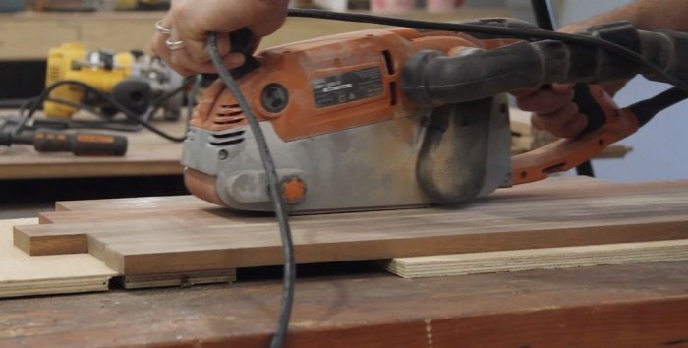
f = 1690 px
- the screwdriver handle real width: 0.03 m
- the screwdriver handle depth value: 2.27 m
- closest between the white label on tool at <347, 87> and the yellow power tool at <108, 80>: The white label on tool
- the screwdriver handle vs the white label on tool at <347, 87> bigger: The screwdriver handle
